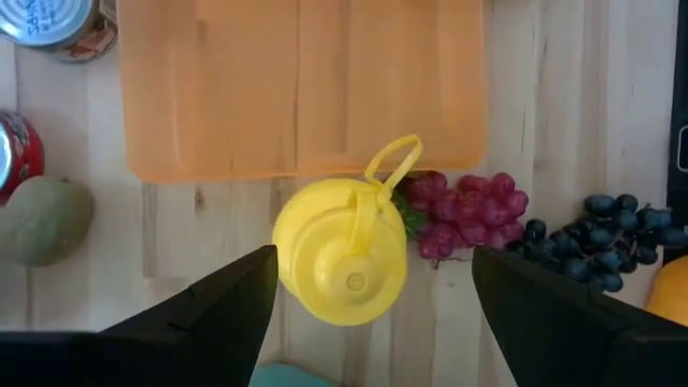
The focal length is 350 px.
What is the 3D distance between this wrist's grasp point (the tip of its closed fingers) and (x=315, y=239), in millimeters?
33

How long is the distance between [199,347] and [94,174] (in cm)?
30.1

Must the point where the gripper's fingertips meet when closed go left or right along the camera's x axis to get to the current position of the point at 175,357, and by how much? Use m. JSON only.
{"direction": "left", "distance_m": 0.036}

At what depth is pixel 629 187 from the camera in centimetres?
33.6

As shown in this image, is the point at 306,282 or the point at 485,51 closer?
the point at 306,282

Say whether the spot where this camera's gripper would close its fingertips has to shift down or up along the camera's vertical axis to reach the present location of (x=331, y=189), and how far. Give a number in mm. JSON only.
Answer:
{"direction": "up", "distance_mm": 22}

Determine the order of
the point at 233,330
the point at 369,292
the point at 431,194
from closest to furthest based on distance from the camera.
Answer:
the point at 233,330, the point at 369,292, the point at 431,194

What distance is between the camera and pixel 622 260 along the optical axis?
294 millimetres

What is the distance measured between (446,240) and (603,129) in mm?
204

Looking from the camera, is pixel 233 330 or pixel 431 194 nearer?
pixel 233 330

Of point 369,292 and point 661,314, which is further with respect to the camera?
point 661,314

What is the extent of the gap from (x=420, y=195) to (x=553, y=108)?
167 mm

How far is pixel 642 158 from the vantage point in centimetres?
33.6

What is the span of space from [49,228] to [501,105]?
38.5 centimetres

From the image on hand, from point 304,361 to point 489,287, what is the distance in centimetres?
26.2

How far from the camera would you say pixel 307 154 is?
0.307m

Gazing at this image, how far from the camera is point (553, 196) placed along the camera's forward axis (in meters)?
0.329

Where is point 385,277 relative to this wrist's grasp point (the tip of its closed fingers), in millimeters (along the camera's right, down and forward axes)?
(4, 12, 22)

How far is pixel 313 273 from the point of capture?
5.20 inches

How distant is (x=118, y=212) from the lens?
0.965 feet

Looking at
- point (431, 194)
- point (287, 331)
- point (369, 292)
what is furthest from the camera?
point (287, 331)

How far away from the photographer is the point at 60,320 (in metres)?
0.293

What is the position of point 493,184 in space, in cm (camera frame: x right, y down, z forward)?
(12.2, -1.0, 28.8)

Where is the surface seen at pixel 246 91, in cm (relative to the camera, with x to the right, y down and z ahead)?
(-8.7, -9.1, 30.0)

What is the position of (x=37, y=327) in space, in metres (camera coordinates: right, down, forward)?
(-0.262, 0.111, 0.292)

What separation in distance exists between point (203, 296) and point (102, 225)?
287mm

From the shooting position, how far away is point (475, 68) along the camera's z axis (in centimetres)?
31.5
